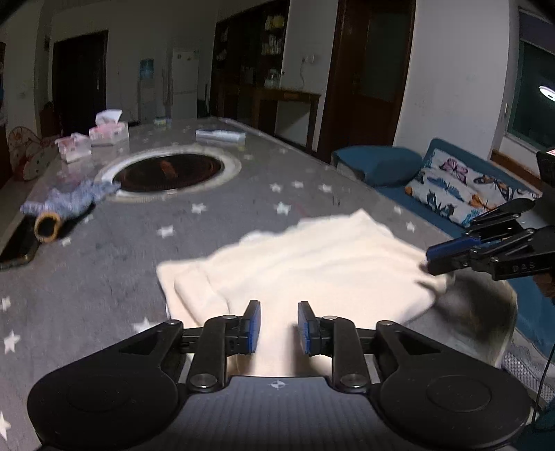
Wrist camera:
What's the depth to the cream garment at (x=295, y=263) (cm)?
24.2cm.
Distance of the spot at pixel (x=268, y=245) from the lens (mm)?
260mm.
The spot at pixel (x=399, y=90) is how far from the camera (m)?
1.635m.
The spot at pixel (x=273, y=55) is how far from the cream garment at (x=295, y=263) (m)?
3.585m.
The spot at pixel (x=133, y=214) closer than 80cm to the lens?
Yes.
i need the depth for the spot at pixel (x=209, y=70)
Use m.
3.966m.
